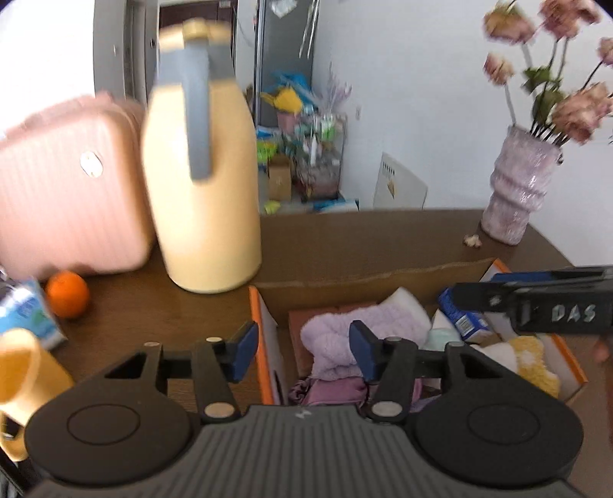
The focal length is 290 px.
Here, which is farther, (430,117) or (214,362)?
(430,117)

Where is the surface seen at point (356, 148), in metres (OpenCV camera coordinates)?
(0.333, -0.701, 1.756)

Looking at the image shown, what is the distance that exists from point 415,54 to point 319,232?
1.129m

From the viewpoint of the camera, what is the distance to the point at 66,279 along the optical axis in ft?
0.924

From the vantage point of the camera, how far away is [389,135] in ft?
4.476

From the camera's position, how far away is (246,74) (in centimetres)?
352.5

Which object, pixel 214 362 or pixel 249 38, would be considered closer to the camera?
pixel 214 362

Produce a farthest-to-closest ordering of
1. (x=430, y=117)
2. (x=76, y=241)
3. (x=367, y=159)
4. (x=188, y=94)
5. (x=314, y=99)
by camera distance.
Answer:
(x=314, y=99) → (x=367, y=159) → (x=430, y=117) → (x=76, y=241) → (x=188, y=94)

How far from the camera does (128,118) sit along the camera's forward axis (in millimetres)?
271

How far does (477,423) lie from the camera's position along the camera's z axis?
0.046 meters

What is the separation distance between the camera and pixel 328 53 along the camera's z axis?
197.3 cm

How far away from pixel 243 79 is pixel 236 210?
4.291 metres

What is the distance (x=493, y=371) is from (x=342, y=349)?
160mm

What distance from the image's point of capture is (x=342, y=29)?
1.629 m

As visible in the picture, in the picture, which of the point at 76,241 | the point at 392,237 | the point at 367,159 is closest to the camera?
the point at 76,241

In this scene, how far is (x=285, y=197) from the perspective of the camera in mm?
2109

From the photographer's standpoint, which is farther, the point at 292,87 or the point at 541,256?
the point at 292,87

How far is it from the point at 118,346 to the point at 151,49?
4.435 meters

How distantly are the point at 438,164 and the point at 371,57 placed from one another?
34.64 inches

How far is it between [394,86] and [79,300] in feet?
4.969

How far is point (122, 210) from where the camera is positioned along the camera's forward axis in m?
0.302

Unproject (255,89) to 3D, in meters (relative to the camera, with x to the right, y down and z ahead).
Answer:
(-0.495, -1.659, 2.486)

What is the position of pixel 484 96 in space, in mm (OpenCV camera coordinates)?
(608, -540, 720)
